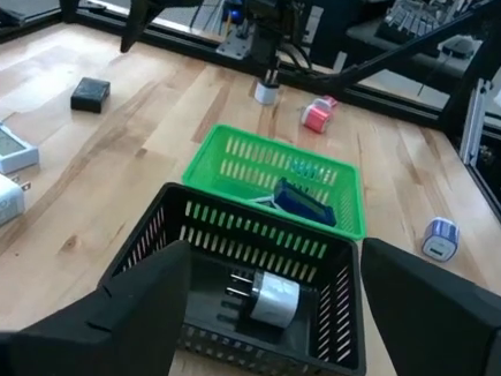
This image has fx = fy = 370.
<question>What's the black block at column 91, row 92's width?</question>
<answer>Approximately 37 millimeters.</answer>
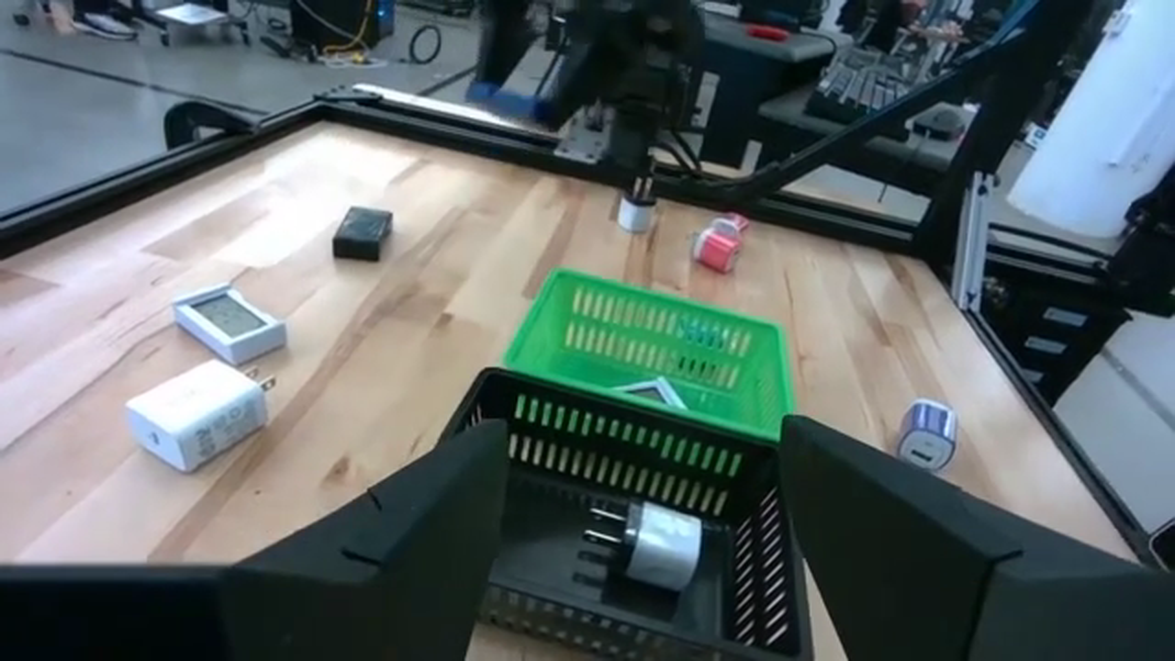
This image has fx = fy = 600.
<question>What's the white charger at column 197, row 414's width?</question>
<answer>Approximately 42 millimeters.</answer>
